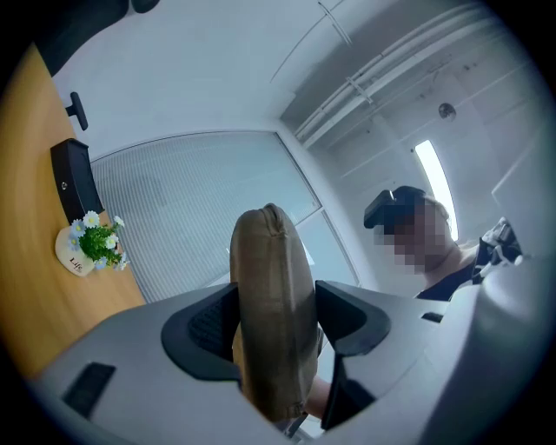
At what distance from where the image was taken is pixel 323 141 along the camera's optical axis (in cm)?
199.5

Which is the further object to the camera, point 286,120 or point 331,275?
point 286,120

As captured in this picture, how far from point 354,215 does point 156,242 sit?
240.2 cm

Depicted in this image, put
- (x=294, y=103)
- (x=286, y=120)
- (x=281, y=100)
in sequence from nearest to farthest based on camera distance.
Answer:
(x=281, y=100) < (x=294, y=103) < (x=286, y=120)

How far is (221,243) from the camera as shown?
0.79 meters

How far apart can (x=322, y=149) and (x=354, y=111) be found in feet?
2.71

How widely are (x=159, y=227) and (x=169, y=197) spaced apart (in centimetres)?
19.5

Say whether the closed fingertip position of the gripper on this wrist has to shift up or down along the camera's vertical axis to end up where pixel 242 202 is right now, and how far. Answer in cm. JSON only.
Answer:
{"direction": "up", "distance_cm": 18.2}

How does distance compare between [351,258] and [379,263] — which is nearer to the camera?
[351,258]

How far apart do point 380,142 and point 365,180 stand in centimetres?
70.4

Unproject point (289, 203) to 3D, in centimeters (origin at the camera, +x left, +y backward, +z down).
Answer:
(-12.1, -122.2, -15.4)

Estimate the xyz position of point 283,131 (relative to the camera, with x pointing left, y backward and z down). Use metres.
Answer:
(-0.091, -1.567, -1.193)

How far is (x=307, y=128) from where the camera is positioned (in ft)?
5.04

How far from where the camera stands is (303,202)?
1338 mm

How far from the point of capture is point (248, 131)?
1226mm

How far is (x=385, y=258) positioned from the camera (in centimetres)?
189.5

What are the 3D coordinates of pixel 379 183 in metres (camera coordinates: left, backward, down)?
(-1.790, -1.910, -0.637)

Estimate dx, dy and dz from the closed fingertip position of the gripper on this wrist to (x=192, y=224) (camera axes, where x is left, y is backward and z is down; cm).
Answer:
(52.2, -60.8, -2.6)

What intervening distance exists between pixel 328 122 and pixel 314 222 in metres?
1.23

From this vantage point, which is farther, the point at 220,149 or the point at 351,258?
the point at 351,258

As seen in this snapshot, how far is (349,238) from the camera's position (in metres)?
1.67

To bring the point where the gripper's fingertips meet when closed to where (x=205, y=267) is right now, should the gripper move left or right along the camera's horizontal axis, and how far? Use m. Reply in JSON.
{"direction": "left", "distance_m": 0.427}

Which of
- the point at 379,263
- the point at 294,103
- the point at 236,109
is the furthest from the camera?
the point at 379,263

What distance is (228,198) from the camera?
2.966ft

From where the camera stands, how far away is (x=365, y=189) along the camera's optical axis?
2.12m

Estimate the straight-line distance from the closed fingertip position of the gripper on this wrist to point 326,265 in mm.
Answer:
1315

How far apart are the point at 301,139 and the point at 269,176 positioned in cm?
100.2
